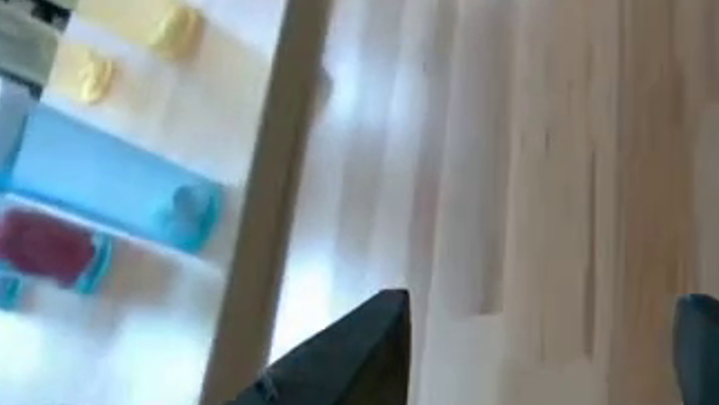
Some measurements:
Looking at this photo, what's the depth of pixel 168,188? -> 20.3 cm or so.
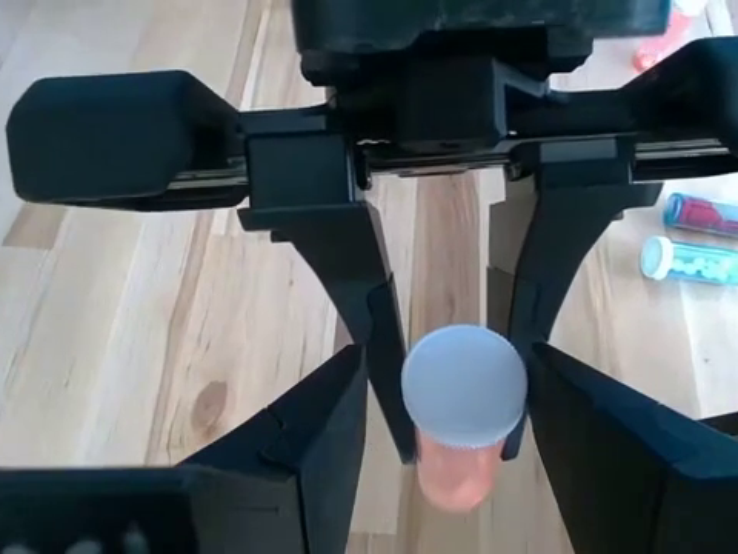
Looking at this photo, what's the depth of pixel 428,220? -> 33.3 cm or so.
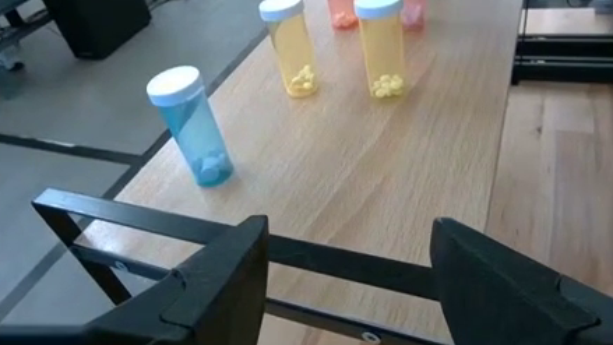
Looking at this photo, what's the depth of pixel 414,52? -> 30.6 cm or so.
